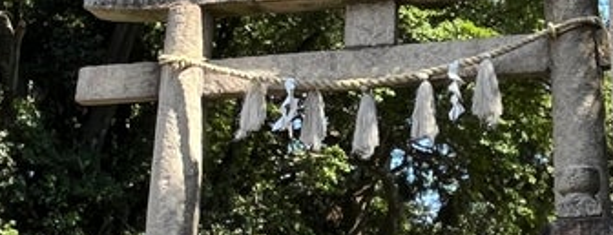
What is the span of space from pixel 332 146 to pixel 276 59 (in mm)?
5129

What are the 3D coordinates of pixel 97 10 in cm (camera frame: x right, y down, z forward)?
(-141, -73, 764)

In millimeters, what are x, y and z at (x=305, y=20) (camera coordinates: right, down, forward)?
(-8, -1050, 12161)

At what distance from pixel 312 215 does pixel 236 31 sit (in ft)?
8.51

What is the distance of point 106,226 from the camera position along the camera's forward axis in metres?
10.6

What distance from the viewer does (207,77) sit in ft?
24.3

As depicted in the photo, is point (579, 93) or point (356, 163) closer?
point (579, 93)

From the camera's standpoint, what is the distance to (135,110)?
11.8 m

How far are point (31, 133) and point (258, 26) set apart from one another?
10.2 ft

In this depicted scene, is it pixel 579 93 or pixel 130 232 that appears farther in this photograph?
pixel 130 232

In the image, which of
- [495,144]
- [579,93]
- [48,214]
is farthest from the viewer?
[495,144]

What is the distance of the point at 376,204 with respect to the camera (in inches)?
565

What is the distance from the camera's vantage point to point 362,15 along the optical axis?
723cm

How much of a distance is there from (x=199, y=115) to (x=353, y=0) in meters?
1.25

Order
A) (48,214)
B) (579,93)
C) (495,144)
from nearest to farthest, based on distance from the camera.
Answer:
(579,93), (48,214), (495,144)

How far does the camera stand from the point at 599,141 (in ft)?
21.5

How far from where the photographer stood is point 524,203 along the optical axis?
43.8 ft

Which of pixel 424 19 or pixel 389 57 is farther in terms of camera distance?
pixel 424 19

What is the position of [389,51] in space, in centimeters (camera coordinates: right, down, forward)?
(53, -42, 706)

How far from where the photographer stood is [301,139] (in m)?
7.11

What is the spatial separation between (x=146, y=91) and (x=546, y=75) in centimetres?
267

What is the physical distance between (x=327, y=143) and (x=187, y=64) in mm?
5655

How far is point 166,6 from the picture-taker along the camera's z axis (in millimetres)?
7606
